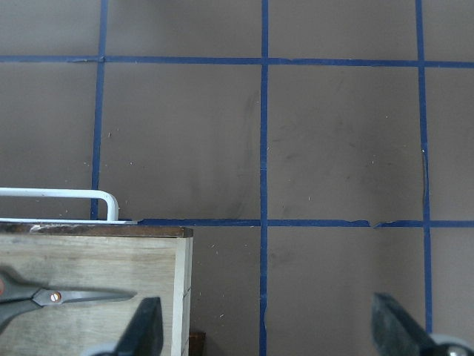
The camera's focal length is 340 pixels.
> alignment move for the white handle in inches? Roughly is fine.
10 in left and 1 in up to line up with the white handle.
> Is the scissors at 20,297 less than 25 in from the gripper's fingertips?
Yes
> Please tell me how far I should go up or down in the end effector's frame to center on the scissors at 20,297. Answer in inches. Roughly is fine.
The gripper's vertical error to the scissors at 20,297, expressed in its own frame, is 3 in down.
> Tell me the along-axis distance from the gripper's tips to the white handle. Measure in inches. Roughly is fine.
Still 7 in.
